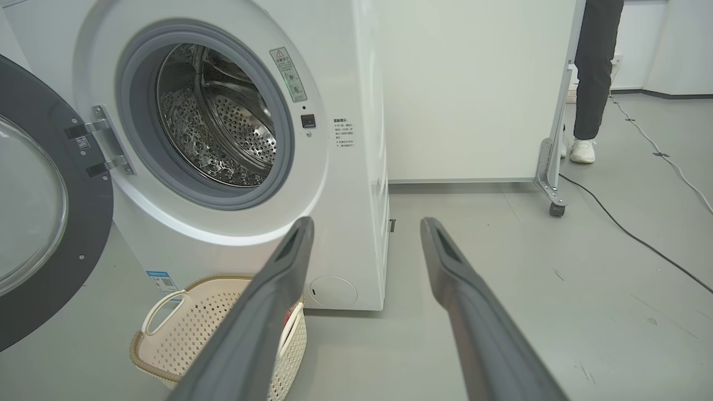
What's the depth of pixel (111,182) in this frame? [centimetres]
It's 50.8 cm away.
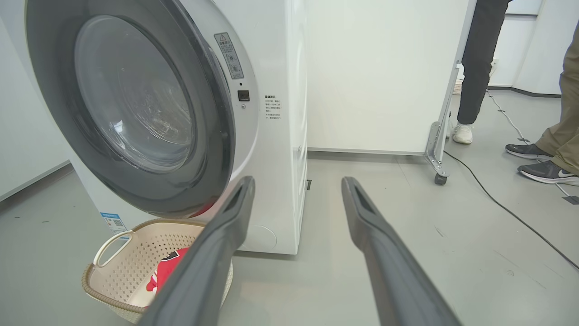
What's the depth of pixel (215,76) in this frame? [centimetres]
It's 29.3 cm away.
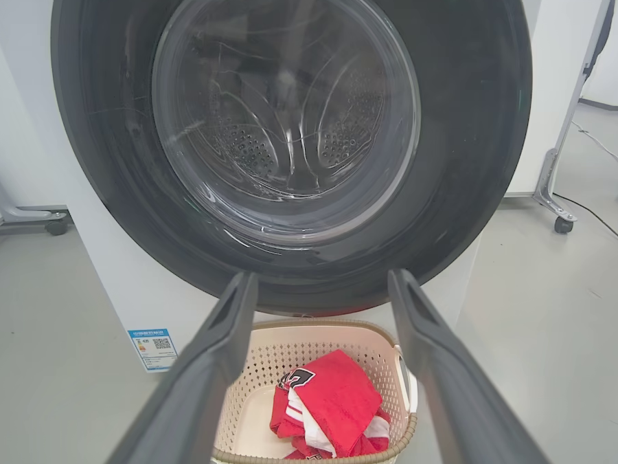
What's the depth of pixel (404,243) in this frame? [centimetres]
It's 39.9 cm away.
